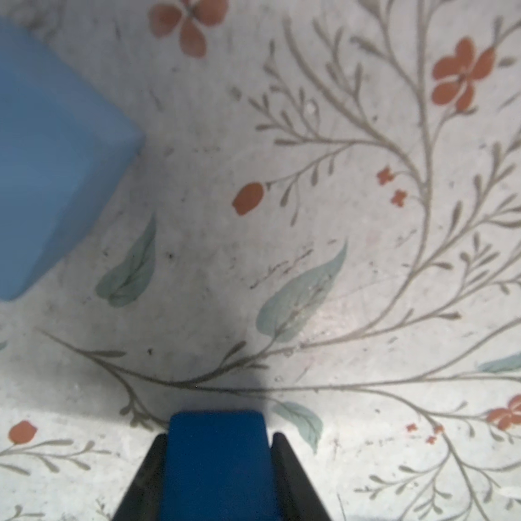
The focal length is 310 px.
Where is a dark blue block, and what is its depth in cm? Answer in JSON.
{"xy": [219, 507], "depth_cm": 7.3}
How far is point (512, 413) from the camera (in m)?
0.106
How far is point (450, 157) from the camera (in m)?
0.072
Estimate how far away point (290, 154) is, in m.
0.071
